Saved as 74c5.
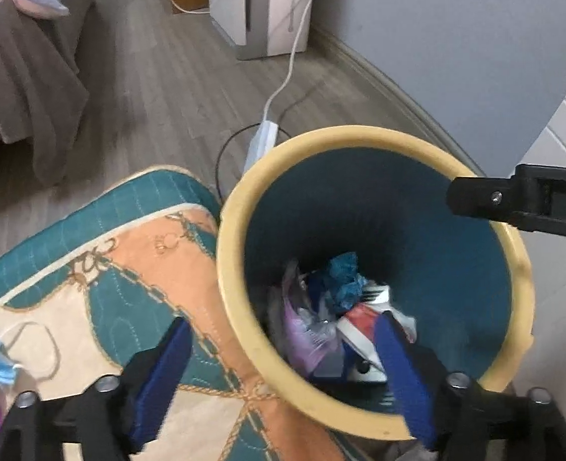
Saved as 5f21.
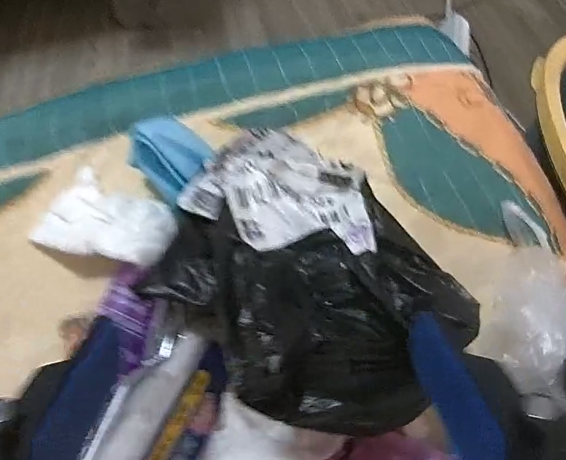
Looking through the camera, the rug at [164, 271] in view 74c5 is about 8.7 in away.
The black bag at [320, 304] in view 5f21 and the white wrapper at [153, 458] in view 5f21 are 3.0 in apart.
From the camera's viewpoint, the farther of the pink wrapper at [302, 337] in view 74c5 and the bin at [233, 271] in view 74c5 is the pink wrapper.
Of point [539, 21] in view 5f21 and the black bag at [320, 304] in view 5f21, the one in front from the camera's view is the black bag at [320, 304] in view 5f21.
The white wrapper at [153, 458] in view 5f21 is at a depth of 5.1 in.
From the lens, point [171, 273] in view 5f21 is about 6.3 in away.
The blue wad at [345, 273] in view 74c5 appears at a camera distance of 14.2 in.
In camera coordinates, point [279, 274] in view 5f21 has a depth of 6.0 in.
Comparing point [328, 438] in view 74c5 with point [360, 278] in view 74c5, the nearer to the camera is point [328, 438] in view 74c5.
